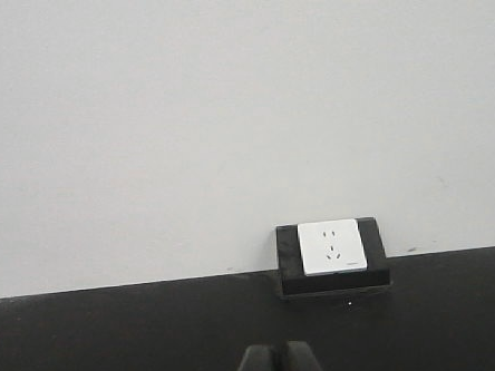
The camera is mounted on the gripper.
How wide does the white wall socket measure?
about 85 millimetres
